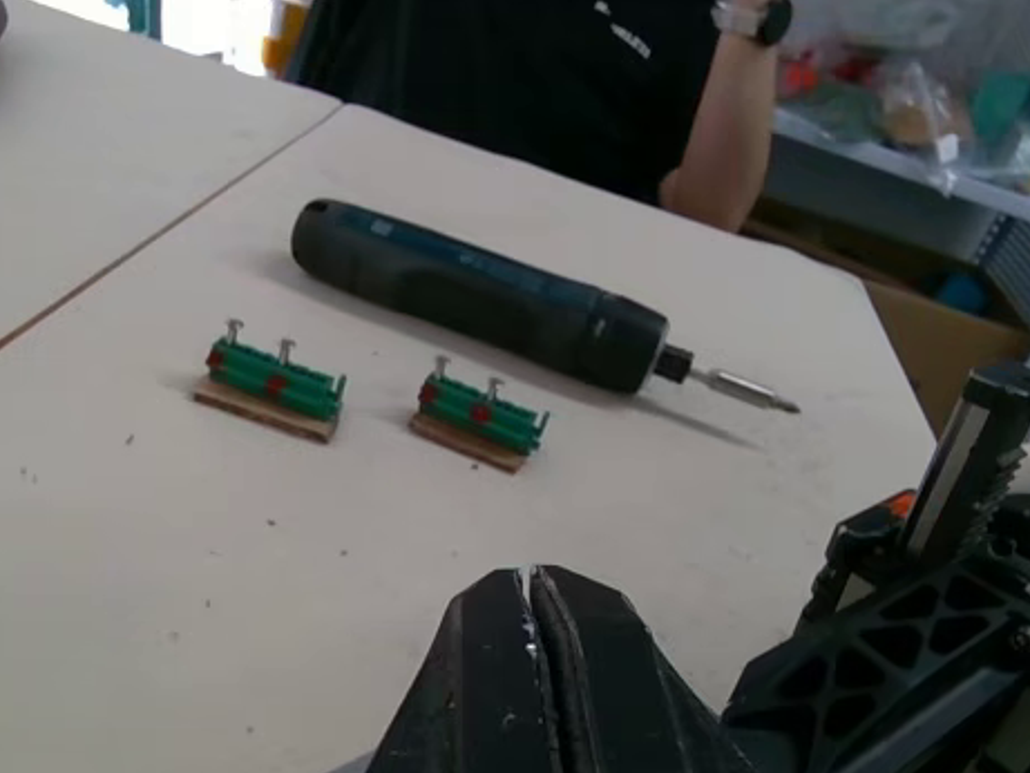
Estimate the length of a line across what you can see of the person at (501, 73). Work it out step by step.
Physical size ≈ 48.7 cm
Edge pixels: (305, 44), (771, 114)
Size in the image = √((771 − 305)² + (114 − 44)²) = 471 px
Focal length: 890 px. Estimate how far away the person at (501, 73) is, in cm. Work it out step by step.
Depth = focal length × physical size / size in the image = 890 × 48.7 / 471 = 92.0 cm
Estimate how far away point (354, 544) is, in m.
0.264
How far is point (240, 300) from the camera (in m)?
0.359
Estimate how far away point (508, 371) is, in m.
0.374
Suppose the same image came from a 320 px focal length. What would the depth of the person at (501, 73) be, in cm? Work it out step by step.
Depth = focal length × physical size / size in the image = 320 × 48.7 / 471 = 33.1 cm
